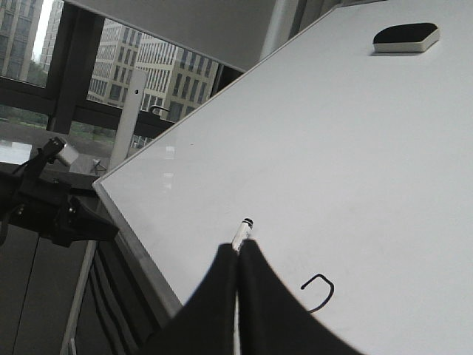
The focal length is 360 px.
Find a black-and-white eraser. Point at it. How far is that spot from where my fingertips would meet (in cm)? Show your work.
Where the fingertips would meet: pixel (241, 268), depth ≈ 11.7 cm
Black-and-white eraser: pixel (406, 38), depth ≈ 66.5 cm
Ahead = object depth - fingertip depth = 66.5 - 11.7 = 54.8 cm
Right of the fingertips ≈ 30.3 cm
Down from the fingertips ≈ -27.1 cm
Total distance = √(ahead² + right² + down²) = √(54.8² + 30.3² + (-27.1)²) = 68.2 cm
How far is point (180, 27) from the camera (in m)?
1.645
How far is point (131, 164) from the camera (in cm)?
88.6
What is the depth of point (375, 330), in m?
0.320
